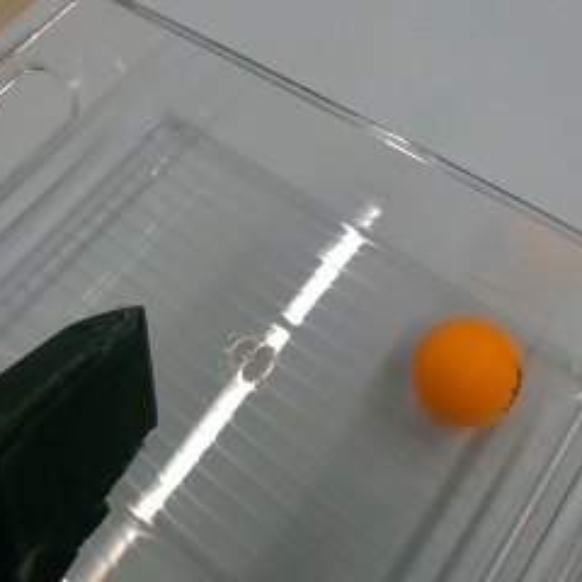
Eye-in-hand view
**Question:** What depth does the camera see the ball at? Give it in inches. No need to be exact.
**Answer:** 7 in

